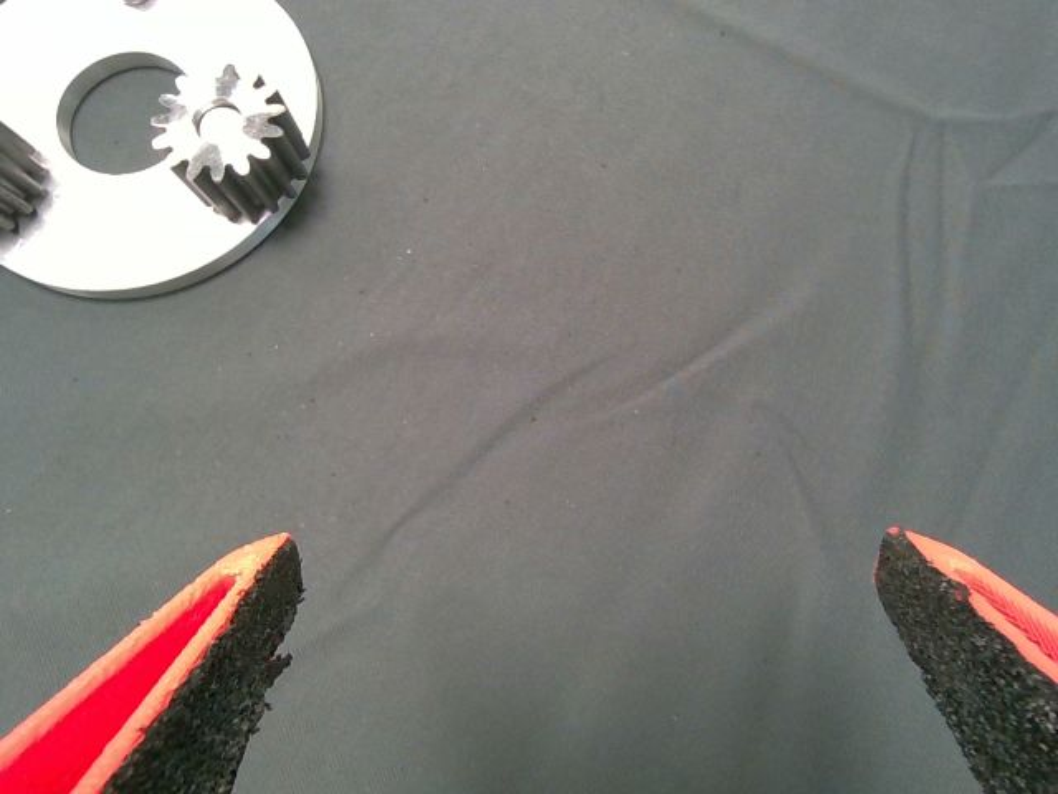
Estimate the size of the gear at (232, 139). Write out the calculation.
True size ≈ 4.0 cm
Endpoints: (188, 184), (279, 93)
Size in the image = √((279 - 188)² + (184 - 93)²) = 129 px
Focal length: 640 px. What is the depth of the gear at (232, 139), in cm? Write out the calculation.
Depth = focal length × true size / size in the image = 640 × 4.0 / 129 = 19.8 cm
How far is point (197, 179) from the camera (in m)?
0.188
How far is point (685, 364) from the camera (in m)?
0.213
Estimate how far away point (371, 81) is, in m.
0.234
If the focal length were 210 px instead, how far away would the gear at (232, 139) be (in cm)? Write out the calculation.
Depth = focal length × true size / size in the image = 210 × 4.0 / 129 = 6.5 cm
